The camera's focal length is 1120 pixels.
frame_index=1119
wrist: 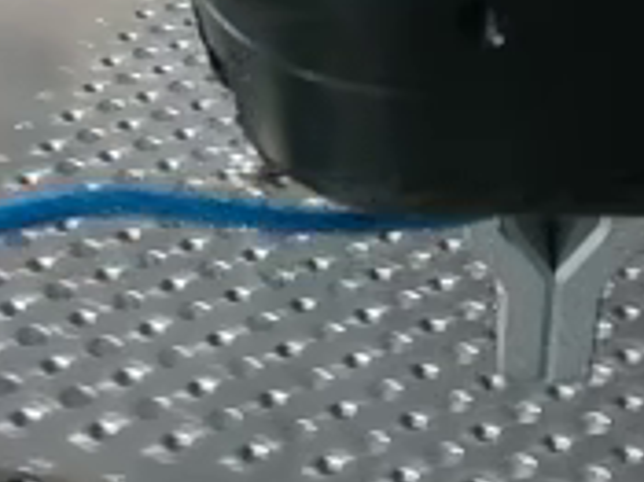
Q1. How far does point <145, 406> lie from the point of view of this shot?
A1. about 30.9 cm

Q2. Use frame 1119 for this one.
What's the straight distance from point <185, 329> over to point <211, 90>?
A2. about 13.3 cm

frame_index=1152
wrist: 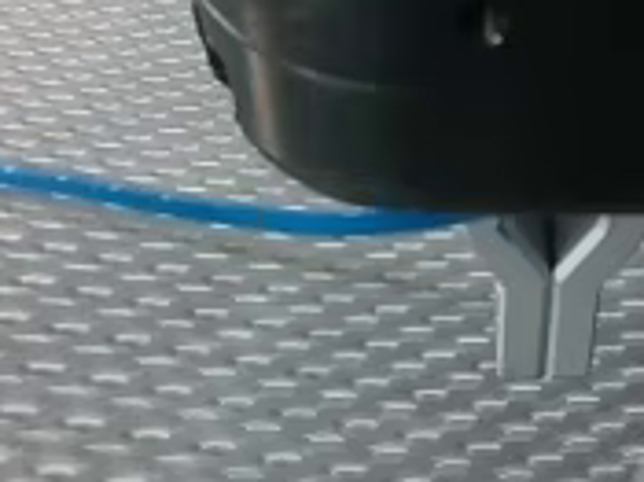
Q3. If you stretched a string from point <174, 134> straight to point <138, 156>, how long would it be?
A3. about 2.4 cm

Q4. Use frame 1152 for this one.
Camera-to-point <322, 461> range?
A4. about 33.8 cm

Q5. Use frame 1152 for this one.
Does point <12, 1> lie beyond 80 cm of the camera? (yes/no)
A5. no

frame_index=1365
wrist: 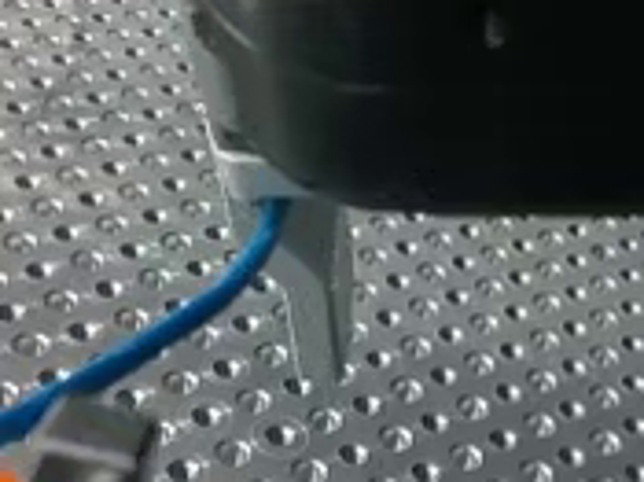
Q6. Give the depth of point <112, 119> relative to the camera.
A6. about 40.9 cm

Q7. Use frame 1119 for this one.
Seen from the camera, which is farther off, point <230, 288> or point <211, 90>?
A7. point <211, 90>

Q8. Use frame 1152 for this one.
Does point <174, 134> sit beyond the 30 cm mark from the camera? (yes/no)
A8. yes

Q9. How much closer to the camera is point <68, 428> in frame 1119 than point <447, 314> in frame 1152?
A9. 10.0 cm

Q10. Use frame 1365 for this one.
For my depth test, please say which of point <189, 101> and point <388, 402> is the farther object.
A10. point <189, 101>

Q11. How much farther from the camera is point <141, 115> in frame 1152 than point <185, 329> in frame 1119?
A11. 16.4 cm

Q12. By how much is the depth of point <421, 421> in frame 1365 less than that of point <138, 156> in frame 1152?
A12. 15.9 cm

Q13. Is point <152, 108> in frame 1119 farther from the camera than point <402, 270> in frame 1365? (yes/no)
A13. yes

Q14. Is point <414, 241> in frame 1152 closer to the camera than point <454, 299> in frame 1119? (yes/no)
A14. no

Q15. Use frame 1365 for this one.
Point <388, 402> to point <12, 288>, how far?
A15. about 10.9 cm

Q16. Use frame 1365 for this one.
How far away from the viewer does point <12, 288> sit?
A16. about 32.5 cm

